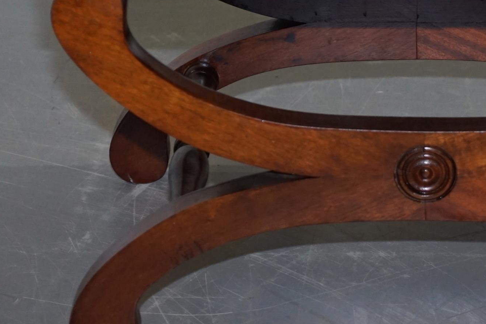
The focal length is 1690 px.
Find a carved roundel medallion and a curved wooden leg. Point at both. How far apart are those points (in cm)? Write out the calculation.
Carved roundel medallion: pixel (425, 173), depth ≈ 130.7 cm
Curved wooden leg: pixel (393, 137), depth ≈ 130.1 cm
Offset in the image plane ≈ 3.8 cm
Depth offset = 130.7 - 130.1 = 0.6 cm
Straight-line distance = sqrt(offset in the image plane^2 + depth offset^2) = sqrt(3.8^2 + 0.6^2) = 3.8 cm
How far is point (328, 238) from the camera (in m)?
1.507
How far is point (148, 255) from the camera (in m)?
1.325
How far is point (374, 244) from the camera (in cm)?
149.6
